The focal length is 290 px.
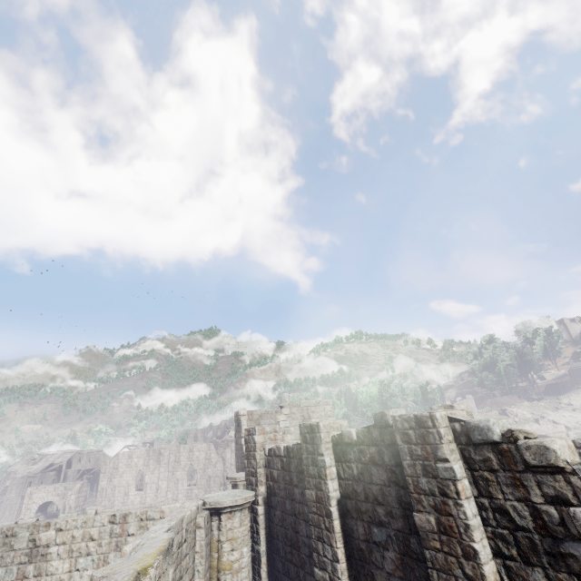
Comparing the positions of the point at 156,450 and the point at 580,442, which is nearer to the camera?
the point at 580,442

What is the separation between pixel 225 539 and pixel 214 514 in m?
0.96

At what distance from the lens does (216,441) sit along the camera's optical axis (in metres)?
77.6

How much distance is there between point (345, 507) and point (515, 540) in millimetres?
4642

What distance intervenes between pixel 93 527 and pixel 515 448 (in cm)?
1429

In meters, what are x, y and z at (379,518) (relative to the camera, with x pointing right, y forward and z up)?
(2.39, 7.76, -6.10)

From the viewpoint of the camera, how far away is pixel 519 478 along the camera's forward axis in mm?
5480

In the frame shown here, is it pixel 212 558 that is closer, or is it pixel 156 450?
pixel 212 558

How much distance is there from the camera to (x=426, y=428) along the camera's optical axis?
6.72 m

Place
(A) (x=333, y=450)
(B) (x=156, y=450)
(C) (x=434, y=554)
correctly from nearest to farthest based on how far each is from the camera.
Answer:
(C) (x=434, y=554)
(A) (x=333, y=450)
(B) (x=156, y=450)

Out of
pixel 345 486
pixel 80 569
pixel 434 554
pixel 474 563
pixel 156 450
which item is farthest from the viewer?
pixel 156 450

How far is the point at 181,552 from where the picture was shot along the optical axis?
29.8ft

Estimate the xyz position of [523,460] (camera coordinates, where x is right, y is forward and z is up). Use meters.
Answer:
(4.39, 5.48, -3.21)

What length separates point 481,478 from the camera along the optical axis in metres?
5.99

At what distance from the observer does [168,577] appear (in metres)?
7.32

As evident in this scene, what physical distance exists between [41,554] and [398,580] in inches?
496

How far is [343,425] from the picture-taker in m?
10.3

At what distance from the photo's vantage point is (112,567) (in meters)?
6.73

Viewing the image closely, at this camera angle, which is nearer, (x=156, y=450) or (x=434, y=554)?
(x=434, y=554)

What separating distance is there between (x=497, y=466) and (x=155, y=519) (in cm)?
1196

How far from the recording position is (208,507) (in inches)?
459

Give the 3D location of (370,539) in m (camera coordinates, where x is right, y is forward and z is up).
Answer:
(2.18, 7.89, -6.77)

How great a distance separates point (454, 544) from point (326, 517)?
4129 mm
